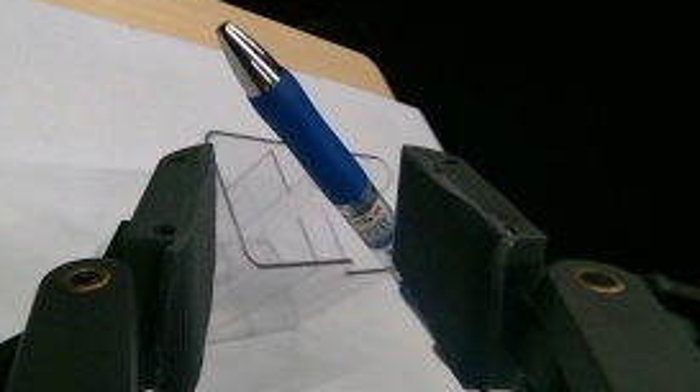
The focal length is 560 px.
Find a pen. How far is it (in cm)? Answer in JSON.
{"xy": [278, 98], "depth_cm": 12.8}
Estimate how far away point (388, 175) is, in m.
0.311
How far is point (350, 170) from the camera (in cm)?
14.1
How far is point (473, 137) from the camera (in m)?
1.170
